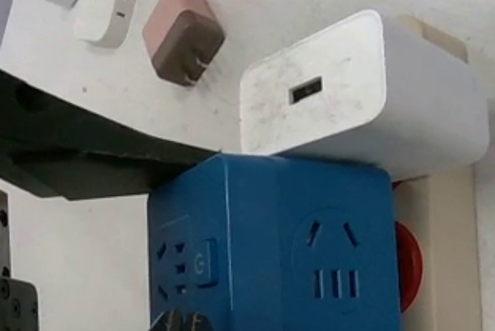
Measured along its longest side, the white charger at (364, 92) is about 7.4cm.
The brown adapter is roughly 4.6cm across.
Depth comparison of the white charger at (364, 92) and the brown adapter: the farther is the brown adapter.
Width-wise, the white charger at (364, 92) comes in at 4.1cm.
